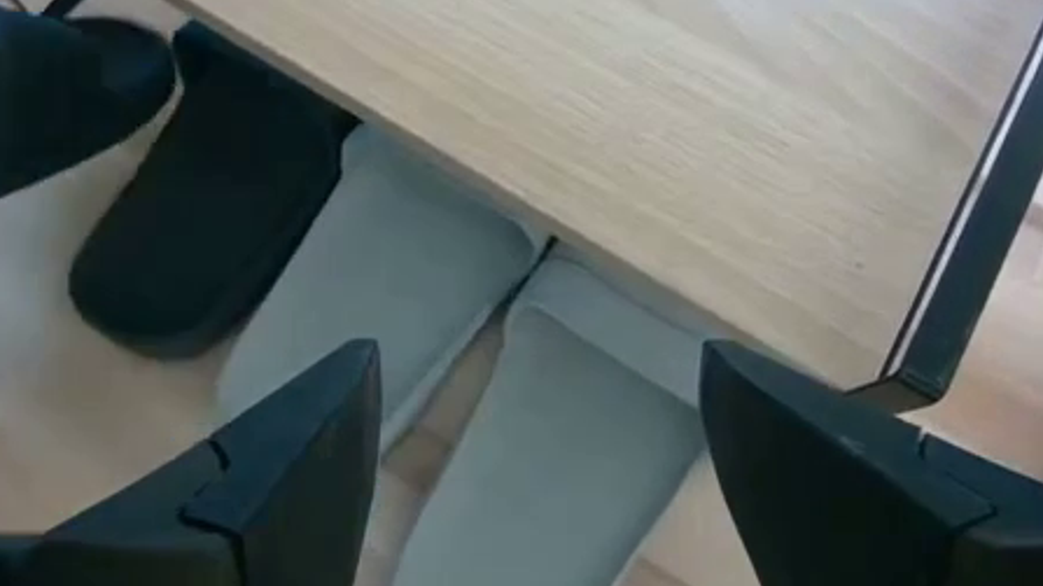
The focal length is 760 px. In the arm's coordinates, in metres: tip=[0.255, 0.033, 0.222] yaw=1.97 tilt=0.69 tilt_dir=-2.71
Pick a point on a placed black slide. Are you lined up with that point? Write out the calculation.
Placed black slide: pixel (194, 241)
Spot straight below the gripper: (534, 456)
Gap right in the picture ≈ -0.152 m
Gap up in the picture ≈ 0.096 m
Picture right, in the arm's axes = (cos(yaw), sin(yaw)) = (cos(1.97), sin(1.97)) = (-0.389, 0.921)
Picture up, in the arm's axes = (-sin(yaw), cos(yaw)) = (-0.921, -0.389)
Move = gap right · picture right + gap up · picture up = -0.152 · (-0.389, 0.921) + 0.096 · (-0.921, -0.389) = (-0.029, -0.177) m
Goal = tip + move = (0.255, 0.033) + (-0.029, -0.177) = (0.226, -0.144) m
Length of the move = √((-0.029)² + (-0.177)²) = 0.179 m
Lined up (within 0.02 m)? 0.179 ≥ 0.02, so no
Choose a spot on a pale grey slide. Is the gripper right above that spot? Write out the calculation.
Pale grey slide: pixel (411, 260)
Spot straight below the gripper: (534, 456)
Gap right in the picture ≈ -0.051 m
Gap up in the picture ≈ 0.082 m
Picture right, in the arm's axes = (cos(yaw), sin(yaw)) = (cos(1.97), sin(1.97)) = (-0.389, 0.921)
Picture up, in the arm's axes = (-sin(yaw), cos(yaw)) = (-0.921, -0.389)
Move = gap right · picture right + gap up · picture up = -0.051 · (-0.389, 0.921) + 0.082 · (-0.921, -0.389) = (-0.056, -0.079) m
Goal = tip + move = (0.255, 0.033) + (-0.056, -0.079) = (0.199, -0.046) m
Length of the move = √((-0.056)² + (-0.079)²) = 0.097 m
Lined up (within 0.02 m)? 0.097 ≥ 0.02, so no
